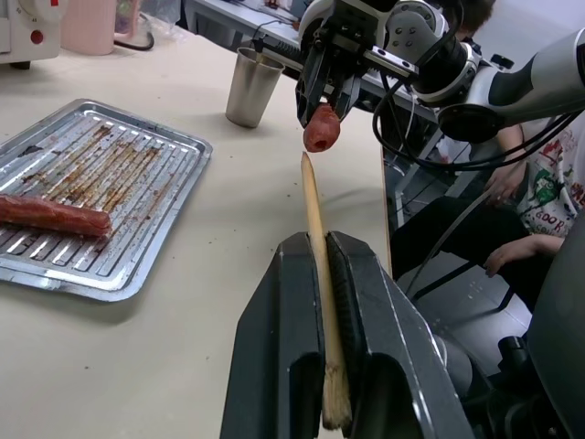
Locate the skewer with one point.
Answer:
[316, 210]

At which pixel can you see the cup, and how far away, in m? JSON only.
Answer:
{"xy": [252, 87], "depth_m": 0.430}

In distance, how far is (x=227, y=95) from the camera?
52.3 centimetres

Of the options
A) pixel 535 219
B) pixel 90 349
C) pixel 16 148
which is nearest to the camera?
pixel 90 349

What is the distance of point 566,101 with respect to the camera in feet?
1.079

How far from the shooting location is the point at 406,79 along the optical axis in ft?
0.878

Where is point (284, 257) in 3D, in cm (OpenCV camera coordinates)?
(-0.1, 0.8, 7.7)

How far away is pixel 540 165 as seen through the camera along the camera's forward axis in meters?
1.218

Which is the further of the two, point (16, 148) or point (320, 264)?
point (16, 148)

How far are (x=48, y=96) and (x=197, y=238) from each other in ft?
0.762

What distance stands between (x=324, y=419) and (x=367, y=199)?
1.228 ft

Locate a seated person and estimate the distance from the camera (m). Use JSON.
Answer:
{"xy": [526, 228], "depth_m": 1.252}

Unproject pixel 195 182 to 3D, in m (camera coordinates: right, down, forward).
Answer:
(-0.083, -0.035, 0.316)

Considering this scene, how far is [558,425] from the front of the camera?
0.929ft

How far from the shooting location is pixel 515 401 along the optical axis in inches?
12.93

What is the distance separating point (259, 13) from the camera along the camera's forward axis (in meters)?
1.178

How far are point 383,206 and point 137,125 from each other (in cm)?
28.4

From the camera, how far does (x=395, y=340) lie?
61 mm

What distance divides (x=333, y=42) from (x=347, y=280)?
0.223 m

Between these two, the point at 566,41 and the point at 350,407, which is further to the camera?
the point at 566,41
